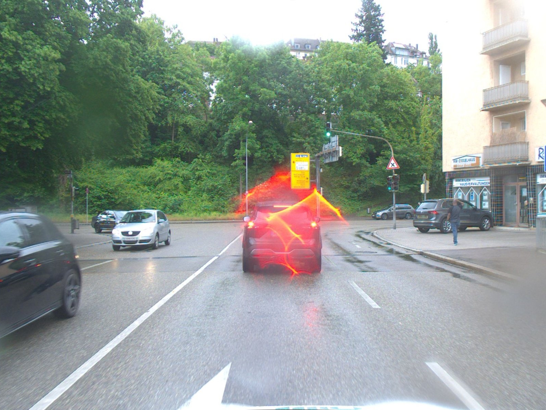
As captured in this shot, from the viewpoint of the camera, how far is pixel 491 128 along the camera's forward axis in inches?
1146

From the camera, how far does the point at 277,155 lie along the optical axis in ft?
202

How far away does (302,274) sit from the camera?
39.6 ft

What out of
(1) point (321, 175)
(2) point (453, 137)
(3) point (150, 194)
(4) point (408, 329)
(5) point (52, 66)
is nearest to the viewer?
(4) point (408, 329)

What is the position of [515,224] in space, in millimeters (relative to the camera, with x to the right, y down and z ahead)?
(12671, 960, 28378)

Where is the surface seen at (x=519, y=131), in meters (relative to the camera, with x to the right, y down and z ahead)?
(13.20, -3.75, 29.10)

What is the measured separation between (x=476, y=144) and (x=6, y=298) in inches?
1123

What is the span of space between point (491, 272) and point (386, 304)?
498cm

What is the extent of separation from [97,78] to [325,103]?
138ft

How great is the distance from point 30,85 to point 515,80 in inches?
941

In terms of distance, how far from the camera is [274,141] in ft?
203

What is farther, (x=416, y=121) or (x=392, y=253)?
(x=416, y=121)

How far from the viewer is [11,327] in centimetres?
576

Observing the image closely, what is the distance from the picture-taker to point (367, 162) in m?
64.6

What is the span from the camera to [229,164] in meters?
70.6

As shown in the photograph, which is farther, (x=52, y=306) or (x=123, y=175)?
(x=123, y=175)

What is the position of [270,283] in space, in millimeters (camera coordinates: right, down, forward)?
(-48, 1502, 11168)

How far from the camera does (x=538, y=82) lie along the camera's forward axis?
26.1m

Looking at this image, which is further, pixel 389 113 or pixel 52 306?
pixel 389 113

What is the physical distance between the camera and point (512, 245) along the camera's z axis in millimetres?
18031

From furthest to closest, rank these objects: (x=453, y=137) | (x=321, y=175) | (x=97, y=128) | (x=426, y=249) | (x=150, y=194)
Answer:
(x=321, y=175) > (x=150, y=194) > (x=453, y=137) > (x=97, y=128) > (x=426, y=249)

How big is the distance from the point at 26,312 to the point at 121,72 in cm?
1941

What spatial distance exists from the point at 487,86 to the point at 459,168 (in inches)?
187
